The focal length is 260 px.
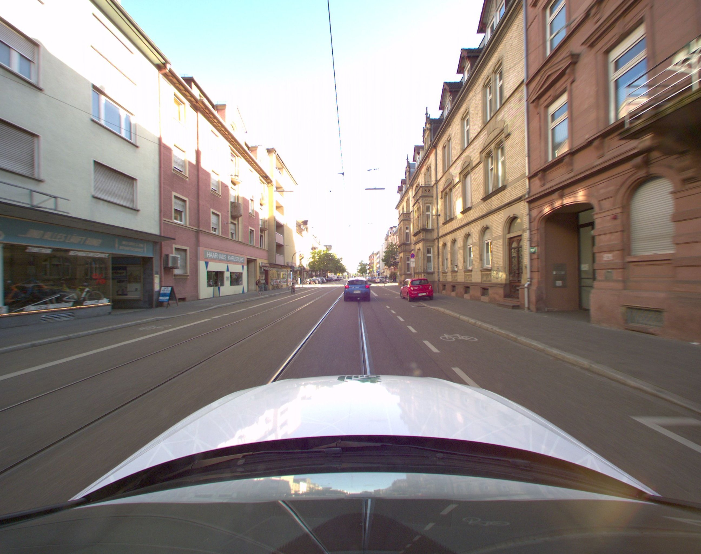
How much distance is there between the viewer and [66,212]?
9208mm

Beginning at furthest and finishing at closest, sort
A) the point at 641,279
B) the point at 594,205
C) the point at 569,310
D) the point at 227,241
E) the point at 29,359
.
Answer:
the point at 227,241 > the point at 569,310 > the point at 594,205 > the point at 641,279 > the point at 29,359

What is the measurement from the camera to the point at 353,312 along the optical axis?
37.4ft

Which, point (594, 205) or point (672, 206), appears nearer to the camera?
point (672, 206)

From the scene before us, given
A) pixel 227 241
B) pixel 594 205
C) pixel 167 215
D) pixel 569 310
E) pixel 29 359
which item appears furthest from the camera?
pixel 227 241

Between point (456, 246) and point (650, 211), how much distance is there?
12.2 meters

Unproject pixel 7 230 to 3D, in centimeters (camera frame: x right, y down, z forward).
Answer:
(-1103, -140, 830)

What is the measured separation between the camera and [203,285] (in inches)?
742

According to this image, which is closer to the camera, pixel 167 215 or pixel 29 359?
pixel 29 359

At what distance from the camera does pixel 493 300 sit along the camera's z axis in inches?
514

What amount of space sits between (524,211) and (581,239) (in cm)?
220

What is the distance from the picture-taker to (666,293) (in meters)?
5.73

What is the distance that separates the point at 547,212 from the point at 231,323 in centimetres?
1186

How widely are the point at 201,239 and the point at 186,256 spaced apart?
6.43 ft

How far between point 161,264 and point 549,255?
1893cm

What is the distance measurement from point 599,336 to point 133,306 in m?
19.4

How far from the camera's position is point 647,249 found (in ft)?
21.0

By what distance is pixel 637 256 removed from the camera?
21.2 ft

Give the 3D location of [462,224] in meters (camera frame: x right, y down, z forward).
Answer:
(6.89, -3.24, 16.82)

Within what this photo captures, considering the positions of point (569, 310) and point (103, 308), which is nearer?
point (569, 310)

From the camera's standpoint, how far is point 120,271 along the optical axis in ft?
47.4

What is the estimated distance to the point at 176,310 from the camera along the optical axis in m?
13.7

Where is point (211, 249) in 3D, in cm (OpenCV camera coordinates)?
(-1094, -191, 1988)
